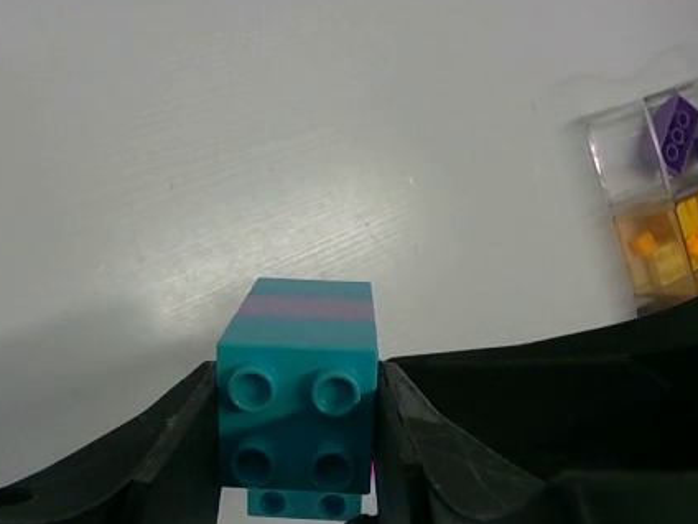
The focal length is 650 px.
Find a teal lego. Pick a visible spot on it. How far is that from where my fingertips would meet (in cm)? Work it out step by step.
Where the fingertips would meet: at (296, 374), depth ≈ 14.9 cm
Teal lego: at (297, 356), depth ≈ 12.2 cm
Ahead = object depth - fingertip depth = 12.2 - 14.9 = -2.7 cm
Right of the fingertips ≈ 0.1 cm
Down from the fingertips ≈ -0.6 cm
Distance = √(ahead² + right² + down²) = √((-2.7)² + 0.1² + (-0.6)²) = 2.8 cm
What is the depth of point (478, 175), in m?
0.49
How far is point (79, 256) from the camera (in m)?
0.38
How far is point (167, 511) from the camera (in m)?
0.09
